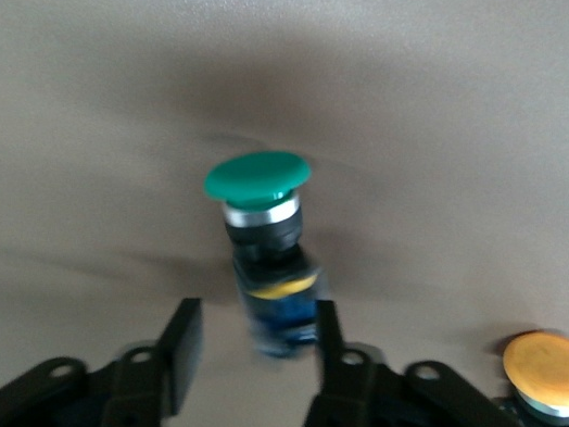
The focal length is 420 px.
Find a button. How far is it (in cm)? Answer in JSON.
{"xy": [261, 237], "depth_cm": 15.0}
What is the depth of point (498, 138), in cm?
17.5
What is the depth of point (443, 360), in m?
0.211
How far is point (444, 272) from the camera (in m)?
0.194
